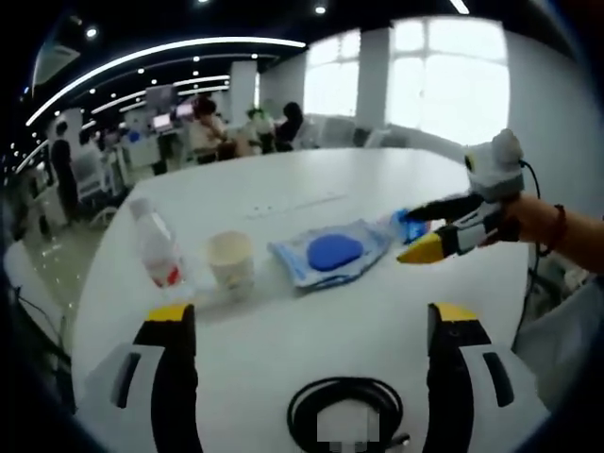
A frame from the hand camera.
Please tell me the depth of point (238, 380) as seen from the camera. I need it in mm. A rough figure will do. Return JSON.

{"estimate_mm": 160}

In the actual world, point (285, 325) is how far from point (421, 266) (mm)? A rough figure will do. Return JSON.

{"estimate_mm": 267}

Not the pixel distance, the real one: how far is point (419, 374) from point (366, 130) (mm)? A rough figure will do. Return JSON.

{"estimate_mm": 2732}

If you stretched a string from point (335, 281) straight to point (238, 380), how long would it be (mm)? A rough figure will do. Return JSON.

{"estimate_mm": 199}

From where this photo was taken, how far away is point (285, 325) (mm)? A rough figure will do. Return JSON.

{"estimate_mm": 234}

